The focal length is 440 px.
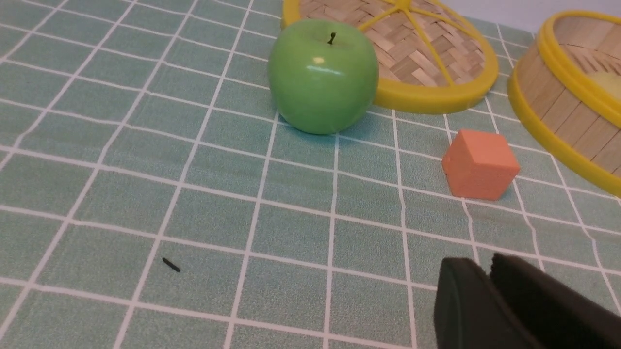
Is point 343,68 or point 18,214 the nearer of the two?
point 18,214

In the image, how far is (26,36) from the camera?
0.323m

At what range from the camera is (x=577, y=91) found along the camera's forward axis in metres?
0.351

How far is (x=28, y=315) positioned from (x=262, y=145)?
16.5cm

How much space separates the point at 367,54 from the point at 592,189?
0.747ft

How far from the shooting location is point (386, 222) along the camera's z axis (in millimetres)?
285

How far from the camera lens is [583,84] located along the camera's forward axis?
34.7 cm

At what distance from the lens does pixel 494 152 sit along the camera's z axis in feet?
1.001

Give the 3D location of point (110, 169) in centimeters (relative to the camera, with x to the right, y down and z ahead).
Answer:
(-11.9, -0.6, 26.0)

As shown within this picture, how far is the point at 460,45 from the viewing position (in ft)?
1.385

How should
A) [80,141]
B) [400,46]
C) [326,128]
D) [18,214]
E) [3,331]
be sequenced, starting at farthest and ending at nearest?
1. [400,46]
2. [326,128]
3. [80,141]
4. [18,214]
5. [3,331]

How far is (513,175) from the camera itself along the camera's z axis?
12.04 inches

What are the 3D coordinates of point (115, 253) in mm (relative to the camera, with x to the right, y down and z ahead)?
(-101, 38, 226)

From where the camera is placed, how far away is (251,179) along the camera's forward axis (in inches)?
11.07

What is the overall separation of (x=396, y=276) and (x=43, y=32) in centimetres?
31.1

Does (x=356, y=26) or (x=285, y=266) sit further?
(x=356, y=26)

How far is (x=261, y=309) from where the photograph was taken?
225mm

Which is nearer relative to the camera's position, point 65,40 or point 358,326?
point 358,326

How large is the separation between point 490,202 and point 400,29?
0.590 feet

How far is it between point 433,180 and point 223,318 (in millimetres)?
183

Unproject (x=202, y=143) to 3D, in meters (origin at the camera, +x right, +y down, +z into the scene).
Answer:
(-0.073, -0.024, 0.292)

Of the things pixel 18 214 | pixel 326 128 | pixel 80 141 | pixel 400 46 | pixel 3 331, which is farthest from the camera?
pixel 400 46

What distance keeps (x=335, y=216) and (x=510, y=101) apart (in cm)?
25.1
